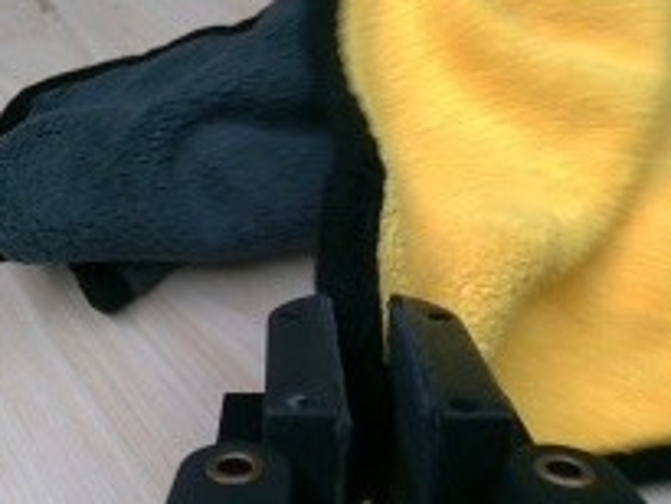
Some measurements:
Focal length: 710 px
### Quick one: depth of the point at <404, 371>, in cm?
9.2 cm

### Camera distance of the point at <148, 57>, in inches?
10.6 in

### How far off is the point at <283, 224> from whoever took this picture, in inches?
7.8 in

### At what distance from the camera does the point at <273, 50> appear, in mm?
207 mm

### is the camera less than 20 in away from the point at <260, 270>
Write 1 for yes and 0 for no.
1

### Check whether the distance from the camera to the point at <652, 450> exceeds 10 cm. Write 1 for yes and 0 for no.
1

